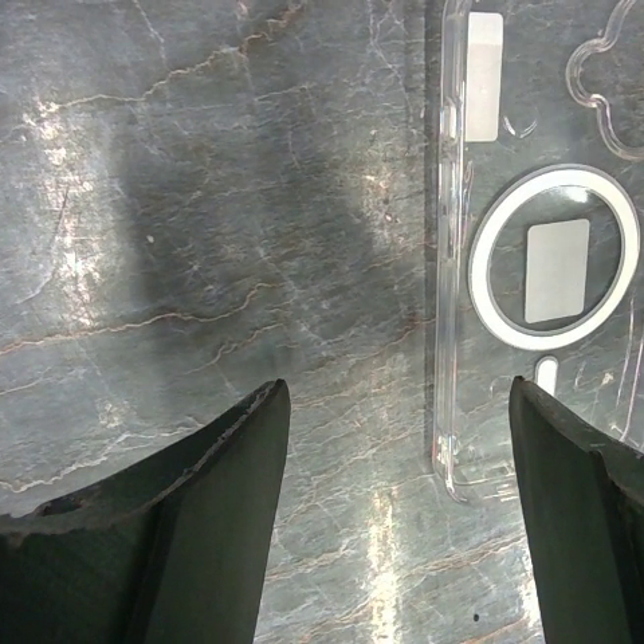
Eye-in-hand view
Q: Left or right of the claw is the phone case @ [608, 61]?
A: right
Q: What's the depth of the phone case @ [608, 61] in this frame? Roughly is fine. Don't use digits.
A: one hundred fifty-five millimetres
